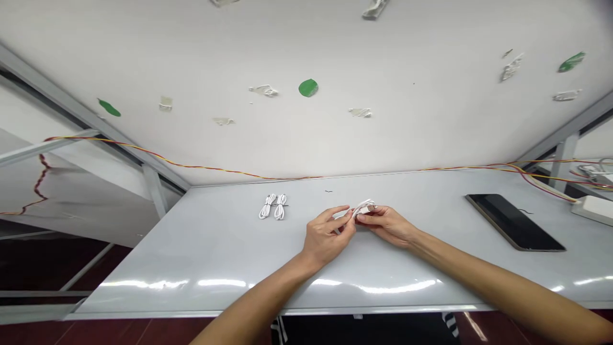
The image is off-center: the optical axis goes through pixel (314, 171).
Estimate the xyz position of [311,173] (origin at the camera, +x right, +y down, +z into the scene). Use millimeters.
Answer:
(-12, 12, 567)

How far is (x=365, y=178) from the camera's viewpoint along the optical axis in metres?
0.497

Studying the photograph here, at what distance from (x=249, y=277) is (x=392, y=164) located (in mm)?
620

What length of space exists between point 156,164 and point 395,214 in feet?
2.225

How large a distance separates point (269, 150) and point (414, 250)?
535 mm

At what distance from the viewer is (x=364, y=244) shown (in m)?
0.326

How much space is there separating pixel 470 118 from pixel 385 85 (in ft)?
1.146

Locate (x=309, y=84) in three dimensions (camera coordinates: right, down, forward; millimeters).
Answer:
(-10, -224, 301)

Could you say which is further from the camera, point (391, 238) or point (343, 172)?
point (343, 172)

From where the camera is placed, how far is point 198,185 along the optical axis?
56.4 cm

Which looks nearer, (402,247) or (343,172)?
(402,247)

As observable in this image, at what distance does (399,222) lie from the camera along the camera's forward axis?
288mm

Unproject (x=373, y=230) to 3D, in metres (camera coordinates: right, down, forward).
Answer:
(0.127, 0.172, 0.332)

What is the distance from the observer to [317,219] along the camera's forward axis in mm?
292

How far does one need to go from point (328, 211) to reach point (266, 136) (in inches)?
17.54

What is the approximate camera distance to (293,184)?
1.694 feet

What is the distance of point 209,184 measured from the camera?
0.551m

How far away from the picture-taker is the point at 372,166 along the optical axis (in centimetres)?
57.2

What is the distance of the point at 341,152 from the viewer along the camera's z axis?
58.6 cm

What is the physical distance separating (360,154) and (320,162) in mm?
157
